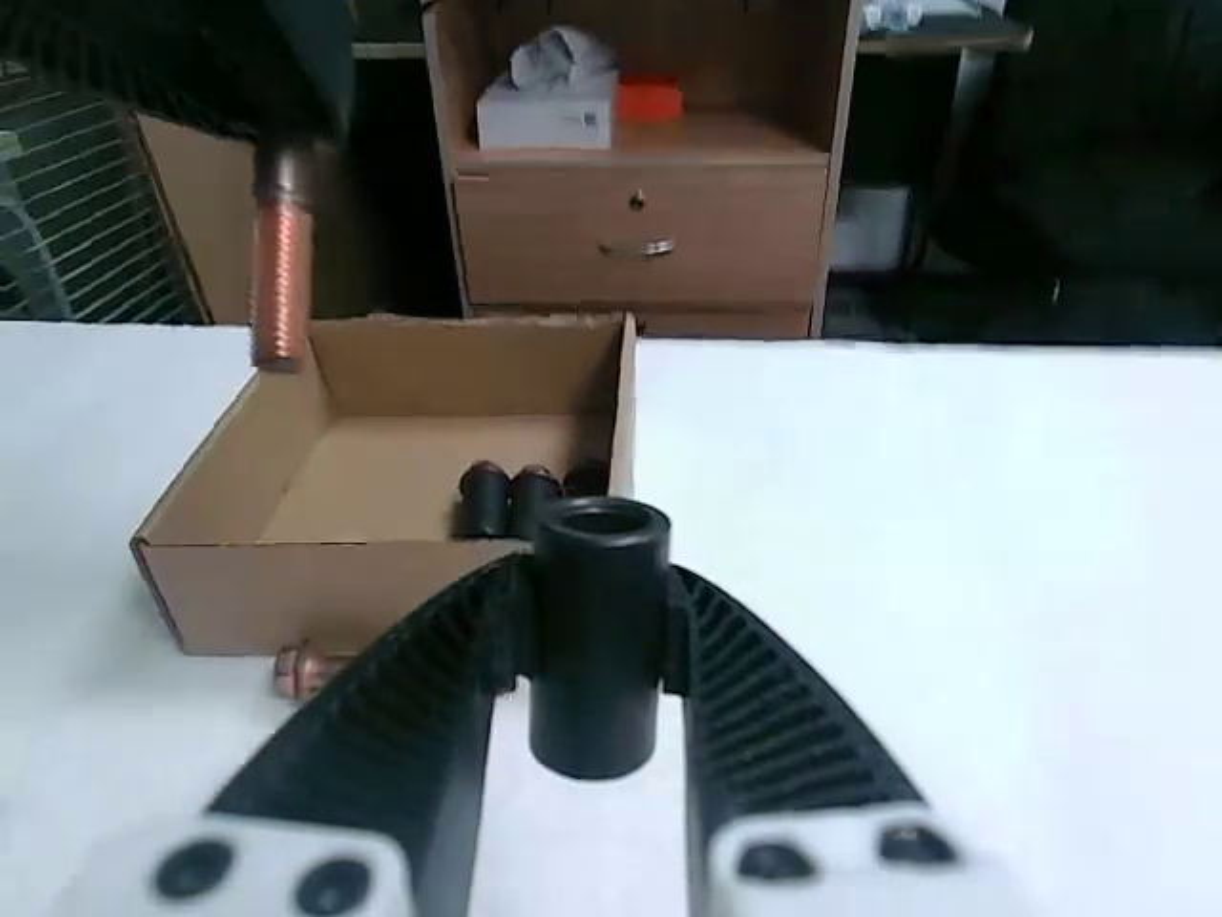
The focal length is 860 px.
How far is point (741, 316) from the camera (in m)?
1.010
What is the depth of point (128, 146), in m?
0.830
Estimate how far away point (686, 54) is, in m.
1.086
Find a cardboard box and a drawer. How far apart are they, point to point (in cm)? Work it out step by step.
Cardboard box: at (302, 526), depth ≈ 32.6 cm
Drawer: at (669, 234), depth ≈ 97.0 cm
Offset across the image ≈ 32.8 cm
Depth offset = 97.0 − 32.6 = 64.4 cm
Straight-line distance = √(offset across the image² + depth offset²) = √(32.8² + 64.4²) = 72.3 cm
